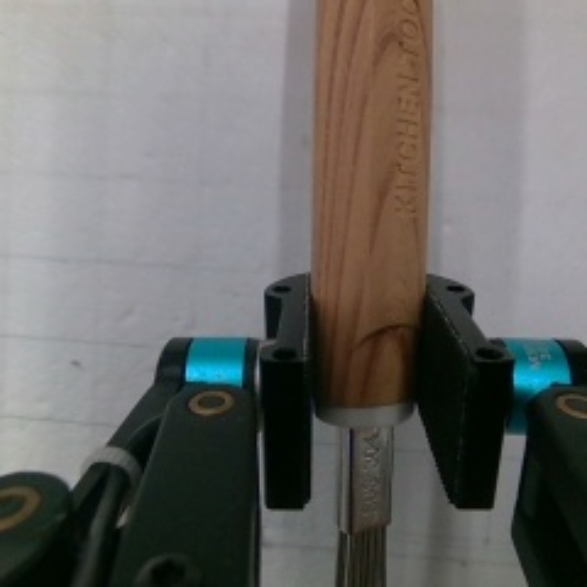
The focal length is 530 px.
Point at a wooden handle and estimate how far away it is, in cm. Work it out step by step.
Pixel: (372, 121)
Edges: (313, 204), (425, 206)
Size in the image = sqrt((425 - 313)^2 + (206 - 204)^2) = 112 px
Actual size ≈ 1.9 cm
Distance from the camera = focal length * actual size / size in the image = 530 * 1.9 / 112 = 9.0 cm
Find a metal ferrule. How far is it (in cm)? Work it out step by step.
Pixel: (365, 443)
Edges: (363, 530), (367, 430)
Size in the image = sqrt((367 - 363)^2 + (530 - 430)^2) = 100 px
Actual size ≈ 1.8 cm
Distance from the camera = focal length * actual size / size in the image = 530 * 1.8 / 100 = 9.5 cm
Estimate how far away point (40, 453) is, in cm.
13.1
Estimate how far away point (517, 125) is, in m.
0.124
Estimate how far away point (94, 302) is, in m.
0.130
